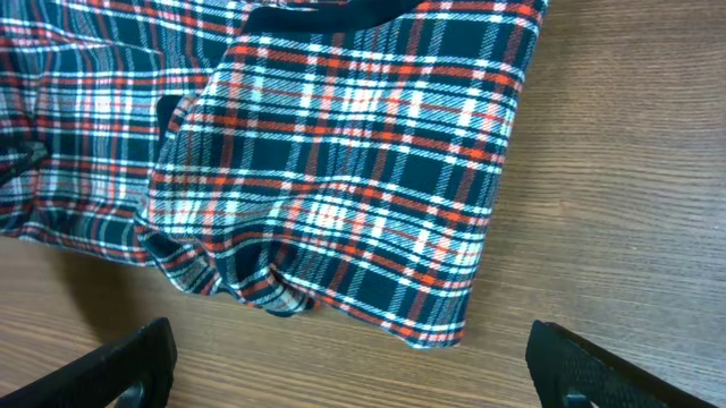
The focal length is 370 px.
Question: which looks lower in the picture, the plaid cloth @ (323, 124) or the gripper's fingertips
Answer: the gripper's fingertips

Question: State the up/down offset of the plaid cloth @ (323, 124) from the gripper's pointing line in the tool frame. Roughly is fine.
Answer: 2 cm up

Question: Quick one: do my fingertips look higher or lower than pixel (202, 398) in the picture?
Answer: higher

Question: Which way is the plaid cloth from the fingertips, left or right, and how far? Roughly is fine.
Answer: 2 cm left

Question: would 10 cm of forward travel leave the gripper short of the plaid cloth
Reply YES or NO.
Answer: YES

